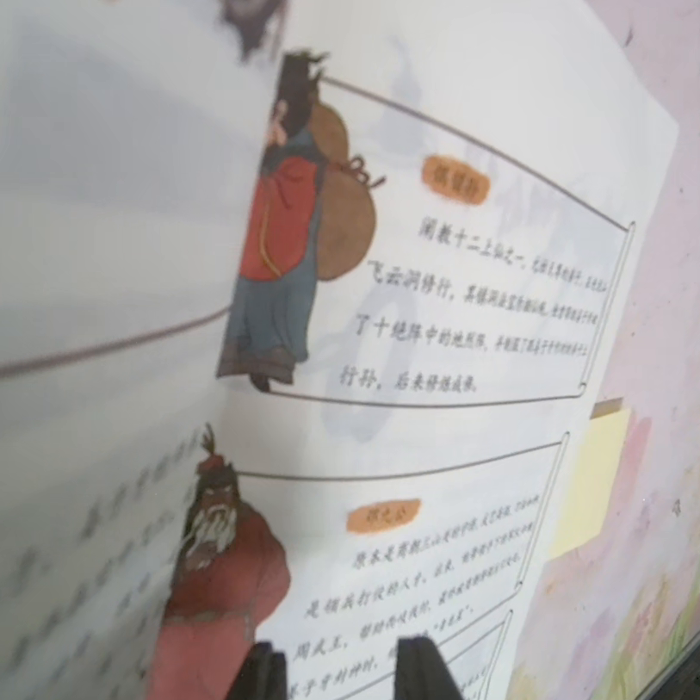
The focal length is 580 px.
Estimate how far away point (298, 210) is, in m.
0.095
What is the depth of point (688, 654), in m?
0.419
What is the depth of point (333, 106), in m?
0.093
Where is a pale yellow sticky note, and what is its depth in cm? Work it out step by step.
Location: (608, 428)
Endpoints: (573, 548), (616, 403)
Size in the image = √((616 - 573)² + (548 - 403)²) = 151 px
Actual size ≈ 5.4 cm
Distance = focal length · actual size / size in the image = 580 · 5.4 / 151 = 20.7 cm
